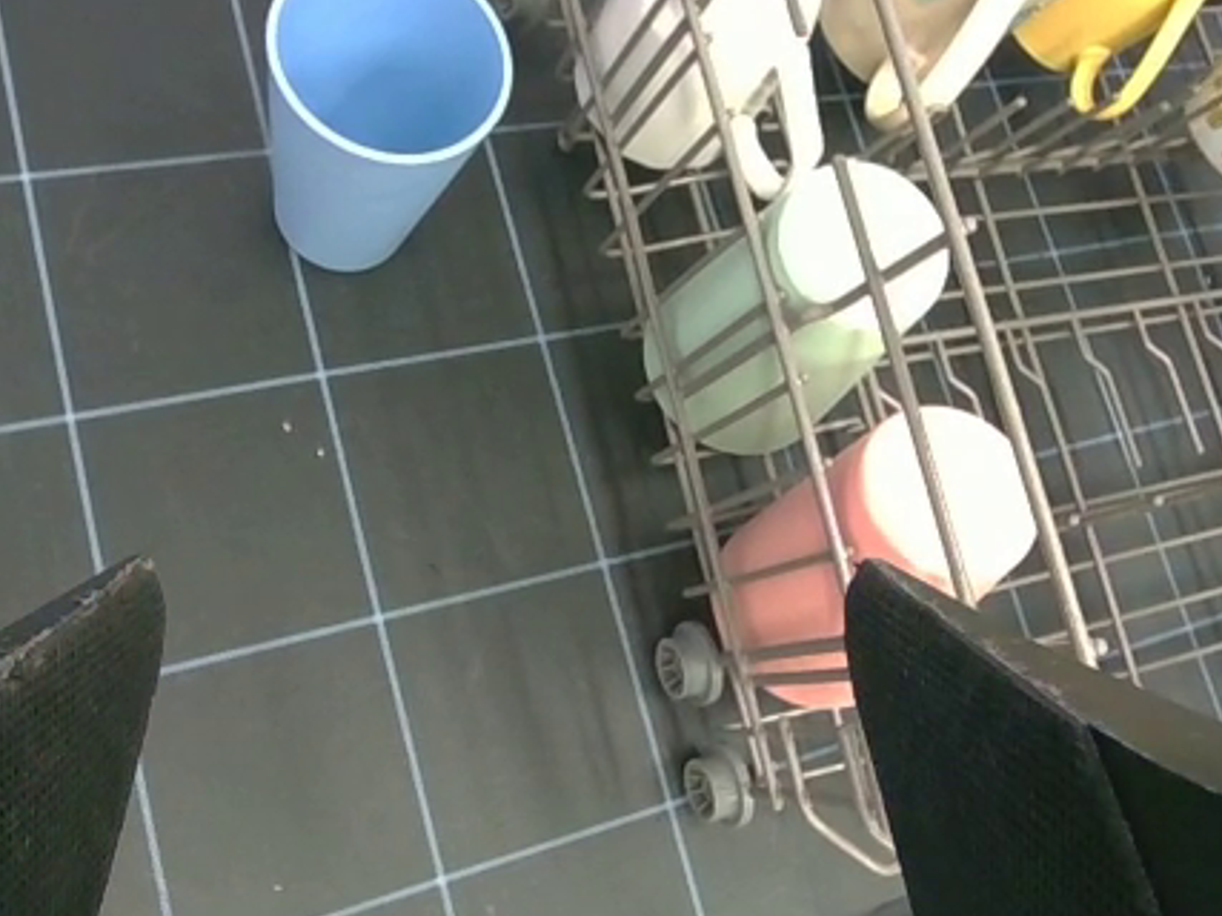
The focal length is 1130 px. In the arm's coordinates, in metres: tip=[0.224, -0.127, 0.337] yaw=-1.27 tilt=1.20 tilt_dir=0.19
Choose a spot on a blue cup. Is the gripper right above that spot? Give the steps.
Blue cup: at (390, 58)
Spot straight below the gripper: (282, 733)
Error right in the picture ≈ 0.019 m
Error up in the picture ≈ 0.258 m
Picture right, in the arm's axes = (cos(yaw), sin(yaw)) = (cos(-1.27), sin(-1.27)) = (0.296, -0.955)
Picture up, in the arm's axes = (-sin(yaw), cos(yaw)) = (0.955, 0.296)
Move = error right × picture right + error up × picture up = 0.019 × (0.296, -0.955) + 0.258 × (0.955, 0.296) = (0.252, 0.058) m
New position = tip + move = (0.224, -0.127) + (0.252, 0.058) = (0.476, -0.069) m
Length of the move = √(0.252² + 0.058²) = 0.259 m
Lined up (within 0.02 m)? 0.259 ≥ 0.02, so no
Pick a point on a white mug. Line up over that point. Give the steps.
White mug: at (751, 44)
Spot straight below the gripper: (282, 733)
Error right in the picture ≈ 0.145 m
Error up in the picture ≈ 0.244 m
Picture right, in the arm's axes = (cos(yaw), sin(yaw)) = (cos(-1.27), sin(-1.27)) = (0.296, -0.955)
Picture up, in the arm's axes = (-sin(yaw), cos(yaw)) = (0.955, 0.296)
Move = error right × picture right + error up × picture up = 0.145 × (0.296, -0.955) + 0.244 × (0.955, 0.296) = (0.276, -0.066) m
New position = tip + move = (0.224, -0.127) + (0.276, -0.066) = (0.500, -0.193) m
Length of the move = √(0.276² + (-0.066)²) = 0.284 m
Lined up already (within 0.02 m)? 0.284 ≥ 0.02, so no
